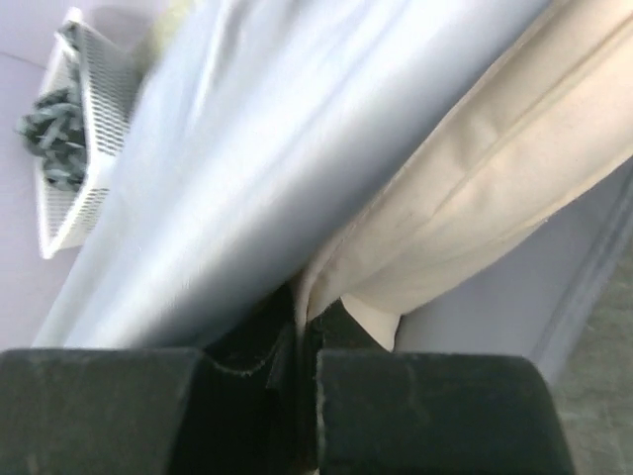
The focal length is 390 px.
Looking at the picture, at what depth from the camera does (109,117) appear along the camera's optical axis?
551mm

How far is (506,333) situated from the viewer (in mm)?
237

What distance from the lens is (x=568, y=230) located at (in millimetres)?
221

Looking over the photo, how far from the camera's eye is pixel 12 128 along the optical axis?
28.25 inches

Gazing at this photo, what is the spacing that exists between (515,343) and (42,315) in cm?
78.3

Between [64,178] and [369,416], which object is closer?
[369,416]

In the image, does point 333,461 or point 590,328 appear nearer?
point 333,461

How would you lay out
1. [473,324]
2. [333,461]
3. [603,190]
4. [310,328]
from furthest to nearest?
[473,324]
[603,190]
[310,328]
[333,461]

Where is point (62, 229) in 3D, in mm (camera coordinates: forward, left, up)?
(566, 385, 9)

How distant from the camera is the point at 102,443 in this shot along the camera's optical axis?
29 mm

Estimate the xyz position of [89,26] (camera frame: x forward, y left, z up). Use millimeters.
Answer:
(610, 374, 332)

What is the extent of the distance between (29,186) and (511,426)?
0.90m

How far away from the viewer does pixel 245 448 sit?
0.06 meters

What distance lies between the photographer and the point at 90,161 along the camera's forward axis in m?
0.50

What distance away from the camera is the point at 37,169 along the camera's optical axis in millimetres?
709

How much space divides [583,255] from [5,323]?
83.3 centimetres

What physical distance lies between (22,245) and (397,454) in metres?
0.86
